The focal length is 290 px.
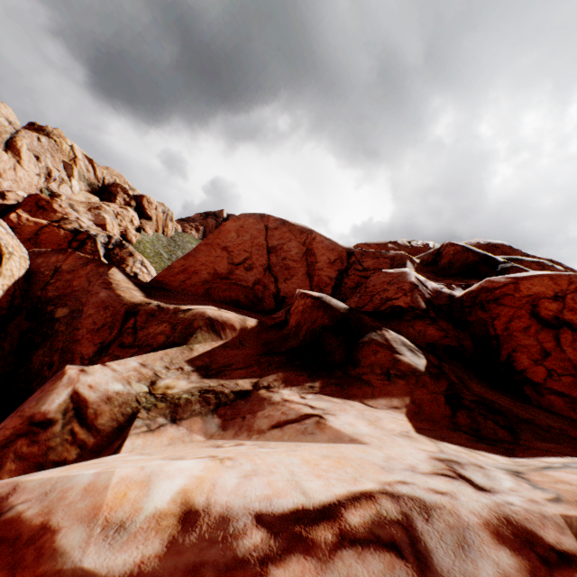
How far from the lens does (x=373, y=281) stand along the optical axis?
17406 millimetres

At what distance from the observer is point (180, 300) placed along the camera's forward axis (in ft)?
56.6

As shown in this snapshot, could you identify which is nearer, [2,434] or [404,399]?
[2,434]

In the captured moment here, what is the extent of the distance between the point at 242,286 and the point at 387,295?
12.2 metres

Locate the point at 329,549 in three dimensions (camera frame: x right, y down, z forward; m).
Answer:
(0.37, 2.33, 2.57)

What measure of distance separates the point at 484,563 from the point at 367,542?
1163 millimetres

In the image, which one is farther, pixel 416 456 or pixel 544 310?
pixel 544 310

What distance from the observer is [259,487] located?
3.29m

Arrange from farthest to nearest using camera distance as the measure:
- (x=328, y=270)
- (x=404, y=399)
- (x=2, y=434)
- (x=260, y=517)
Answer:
(x=328, y=270)
(x=404, y=399)
(x=2, y=434)
(x=260, y=517)

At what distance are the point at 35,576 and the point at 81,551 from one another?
1.12 ft

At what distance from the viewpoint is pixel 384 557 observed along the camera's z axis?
8.56ft

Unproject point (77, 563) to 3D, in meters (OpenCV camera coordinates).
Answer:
(-1.58, 2.07, 2.17)

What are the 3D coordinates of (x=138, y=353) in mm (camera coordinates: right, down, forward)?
(-6101, 2657, 11727)

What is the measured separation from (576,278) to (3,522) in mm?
16473

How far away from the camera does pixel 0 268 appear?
1488cm

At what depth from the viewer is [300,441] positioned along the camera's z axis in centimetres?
616

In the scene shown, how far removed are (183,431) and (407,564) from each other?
602cm

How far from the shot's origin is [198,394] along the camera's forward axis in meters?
8.40

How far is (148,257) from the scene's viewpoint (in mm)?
42906

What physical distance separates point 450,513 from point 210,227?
245 ft

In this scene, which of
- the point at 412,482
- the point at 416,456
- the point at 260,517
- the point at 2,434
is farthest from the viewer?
the point at 2,434

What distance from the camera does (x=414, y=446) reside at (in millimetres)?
5504

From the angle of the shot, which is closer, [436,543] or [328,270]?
[436,543]
